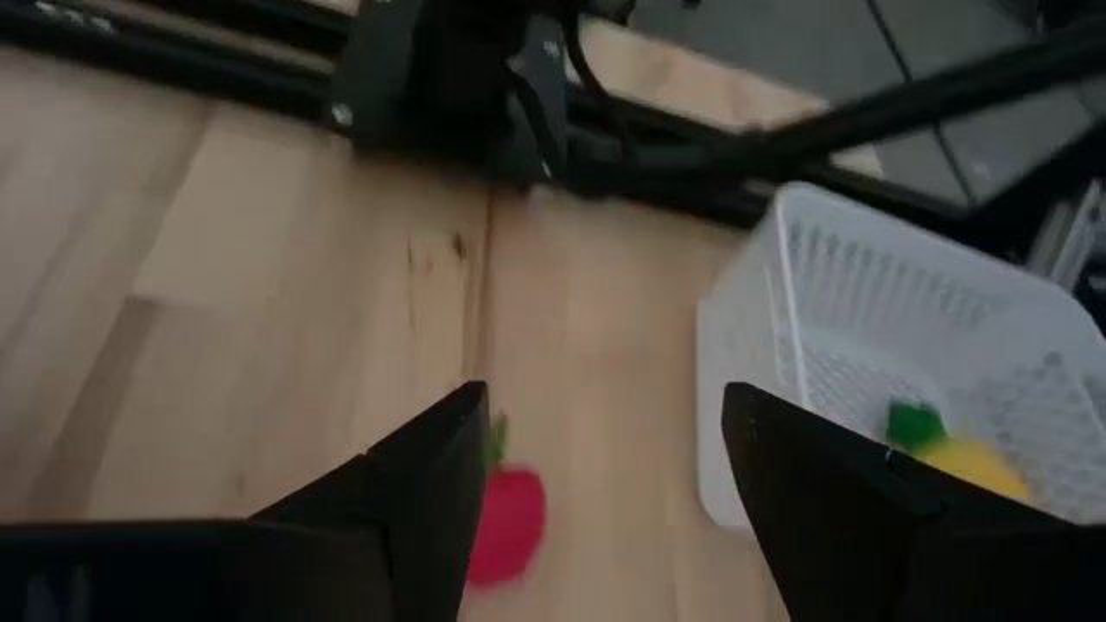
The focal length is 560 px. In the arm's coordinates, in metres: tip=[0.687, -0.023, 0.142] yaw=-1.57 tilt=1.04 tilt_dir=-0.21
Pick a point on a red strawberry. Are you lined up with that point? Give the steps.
Red strawberry: pixel (512, 517)
Spot straight below the gripper: (469, 569)
Error right in the image: about 0.010 m
Error up in the image: about 0.013 m
Image right, in the arm's axes = (cos(yaw), sin(yaw)) = (cos(-1.57), sin(-1.57)) = (0.001, -1.000)
Image up, in the arm's axes = (-sin(yaw), cos(yaw)) = (1.000, 0.001)
Move = error right * image right + error up * image up = 0.010 * (0.001, -1.000) + 0.013 * (1.000, 0.001) = (0.013, -0.010) m
New position = tip + move = (0.687, -0.023) + (0.013, -0.010) = (0.700, -0.033) m
Length of the move = sqrt(0.013^2 + (-0.010)^2) = 0.016 m
Lined up (within 0.02 m)? 0.016 < 0.02, so yes
